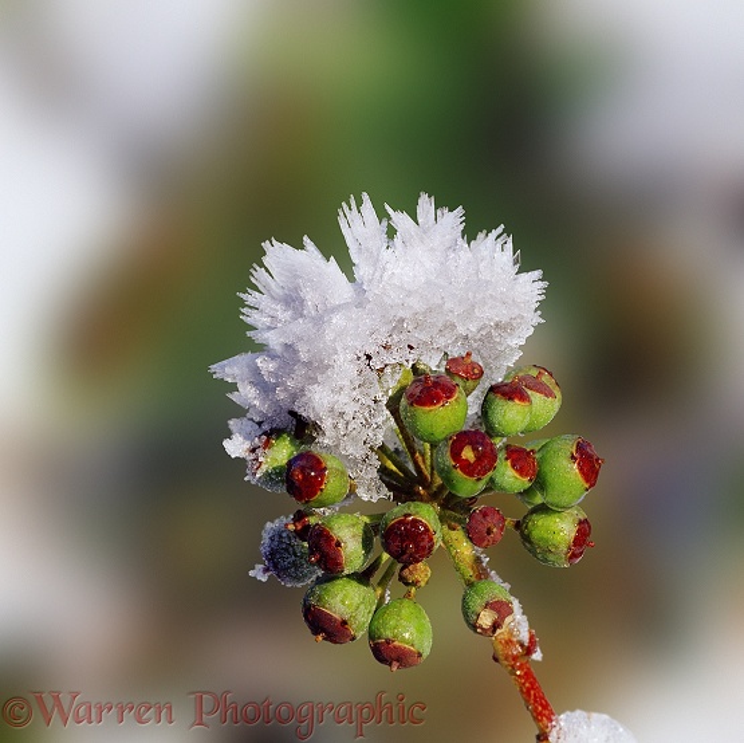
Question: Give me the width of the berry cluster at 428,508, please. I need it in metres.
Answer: 0.031 metres.

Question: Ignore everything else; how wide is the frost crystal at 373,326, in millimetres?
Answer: 32 millimetres.

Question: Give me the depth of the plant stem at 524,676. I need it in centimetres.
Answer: 12.4 centimetres.

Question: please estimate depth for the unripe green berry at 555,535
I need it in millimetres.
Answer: 134 millimetres.

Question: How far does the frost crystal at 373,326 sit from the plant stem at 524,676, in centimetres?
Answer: 3.4 centimetres.

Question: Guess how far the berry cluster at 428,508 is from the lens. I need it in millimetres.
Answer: 128 millimetres.

